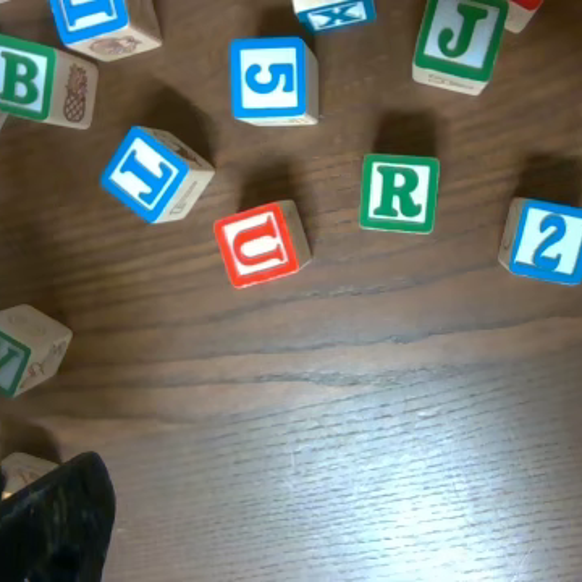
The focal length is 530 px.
To get to the cropped cube near (157, 177), must the green picture cube near (401, 177) move right or left in the picture?
Answer: left
Is the green picture cube near (401, 177) less than 1.8 cm in width?
Answer: No
